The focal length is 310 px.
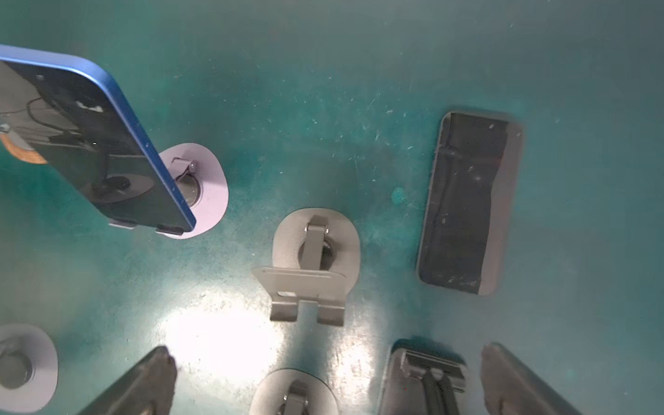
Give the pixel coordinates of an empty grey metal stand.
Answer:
(311,267)

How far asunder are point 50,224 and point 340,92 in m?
0.314

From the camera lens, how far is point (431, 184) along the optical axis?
28.5cm

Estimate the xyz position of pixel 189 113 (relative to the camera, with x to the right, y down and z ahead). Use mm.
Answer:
(-138, -86, 297)

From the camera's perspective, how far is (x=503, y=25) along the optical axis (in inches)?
10.89

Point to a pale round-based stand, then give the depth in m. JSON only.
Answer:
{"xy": [204, 195], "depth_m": 0.299}

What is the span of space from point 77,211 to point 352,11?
1.067 feet

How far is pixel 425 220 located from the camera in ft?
0.939

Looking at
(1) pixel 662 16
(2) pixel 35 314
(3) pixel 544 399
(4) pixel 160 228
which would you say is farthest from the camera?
(2) pixel 35 314

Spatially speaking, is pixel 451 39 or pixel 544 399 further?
pixel 451 39

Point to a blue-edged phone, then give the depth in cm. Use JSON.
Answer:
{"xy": [69, 132], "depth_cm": 15.8}

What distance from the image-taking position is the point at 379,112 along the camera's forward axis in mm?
287

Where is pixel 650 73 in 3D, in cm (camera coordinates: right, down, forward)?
(27.7, -11.0, 27.2)

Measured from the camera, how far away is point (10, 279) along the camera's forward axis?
31.7cm

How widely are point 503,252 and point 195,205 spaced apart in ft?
0.935

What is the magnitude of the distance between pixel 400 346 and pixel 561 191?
0.634ft

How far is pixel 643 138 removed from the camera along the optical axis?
0.907 feet

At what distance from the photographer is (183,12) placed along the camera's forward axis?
29.2 cm

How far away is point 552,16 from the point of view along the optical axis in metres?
0.274

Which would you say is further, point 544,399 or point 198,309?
point 198,309
